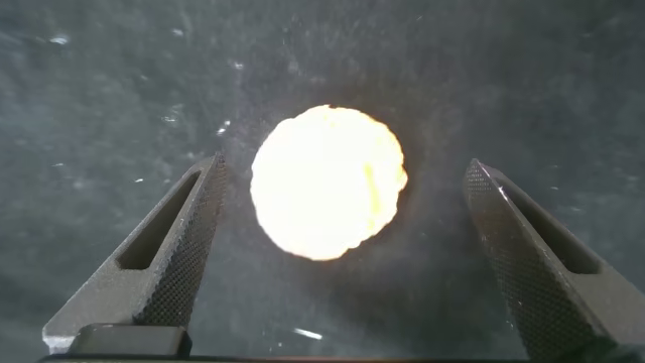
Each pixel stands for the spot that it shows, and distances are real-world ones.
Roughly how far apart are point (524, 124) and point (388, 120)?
72 mm

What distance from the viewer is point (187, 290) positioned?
92mm

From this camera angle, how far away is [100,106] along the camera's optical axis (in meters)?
0.19

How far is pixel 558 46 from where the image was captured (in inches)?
6.33

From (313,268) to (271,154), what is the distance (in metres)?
0.09

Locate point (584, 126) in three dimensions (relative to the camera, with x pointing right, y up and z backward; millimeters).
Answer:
(139, 31, -170)

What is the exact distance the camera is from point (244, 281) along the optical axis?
216 mm

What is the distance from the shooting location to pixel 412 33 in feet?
0.54

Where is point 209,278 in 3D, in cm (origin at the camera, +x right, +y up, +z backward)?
(-7.4, -6.3, -21.9)

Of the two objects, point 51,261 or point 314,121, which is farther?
point 51,261

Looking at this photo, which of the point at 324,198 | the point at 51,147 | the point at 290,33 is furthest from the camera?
the point at 51,147

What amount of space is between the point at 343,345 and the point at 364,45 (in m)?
0.19

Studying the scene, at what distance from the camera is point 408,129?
0.586ft

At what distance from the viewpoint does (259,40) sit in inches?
6.78

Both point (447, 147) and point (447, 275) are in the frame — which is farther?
point (447, 275)

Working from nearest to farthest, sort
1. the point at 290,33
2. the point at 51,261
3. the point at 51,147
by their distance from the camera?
the point at 290,33 → the point at 51,147 → the point at 51,261

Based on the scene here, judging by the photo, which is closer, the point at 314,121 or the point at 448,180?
the point at 314,121

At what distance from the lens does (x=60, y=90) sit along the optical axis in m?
0.19

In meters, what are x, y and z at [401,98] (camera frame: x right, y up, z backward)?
(0.043, 0.046, -0.174)

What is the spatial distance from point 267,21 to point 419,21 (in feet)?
0.25

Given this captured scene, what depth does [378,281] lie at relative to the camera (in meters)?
0.21

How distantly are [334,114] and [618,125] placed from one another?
149 millimetres

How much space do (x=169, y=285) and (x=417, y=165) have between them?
0.14 metres
